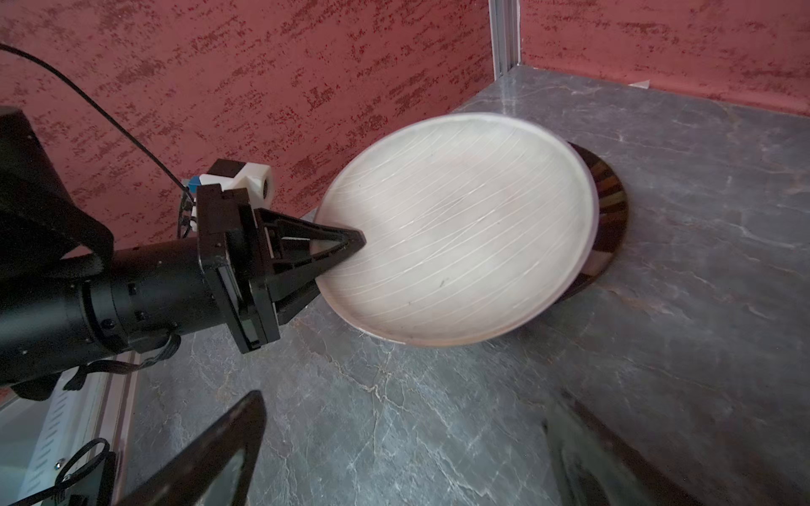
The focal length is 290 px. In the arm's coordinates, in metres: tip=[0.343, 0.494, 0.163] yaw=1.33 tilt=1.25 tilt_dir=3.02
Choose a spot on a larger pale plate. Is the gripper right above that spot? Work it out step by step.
Larger pale plate: at (456, 254)
Spot straight below the gripper: (468, 473)
Gap right in the picture ≈ 0.025 m (measured in the arm's xy plane; from this camera angle, the point appears left of the landing spot)
Gap up in the picture ≈ 0.105 m
Picture right, in the arm's axes = (cos(yaw), sin(yaw)) = (cos(1.33), sin(1.33)) = (0.238, 0.971)
Picture up, in the arm's axes = (-sin(yaw), cos(yaw)) = (-0.971, 0.238)
Move = gap right · picture right + gap up · picture up = 0.025 · (0.238, 0.971) + 0.105 · (-0.971, 0.238) = (-0.096, 0.049) m
Target = tip + move = (0.343, 0.494) + (-0.096, 0.049) = (0.247, 0.543) m
Length of the move = √((-0.096)² + 0.049²) = 0.108 m
Lined up (within 0.02 m)? 0.108 ≥ 0.02, so no
